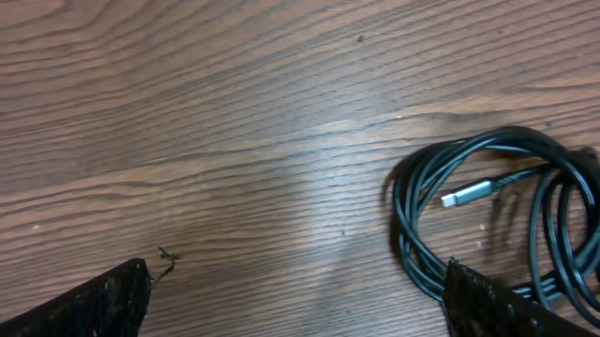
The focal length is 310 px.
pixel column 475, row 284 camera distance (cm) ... 8
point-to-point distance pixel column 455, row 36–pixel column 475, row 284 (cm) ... 18
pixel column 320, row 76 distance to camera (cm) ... 20
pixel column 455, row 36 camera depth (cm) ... 21
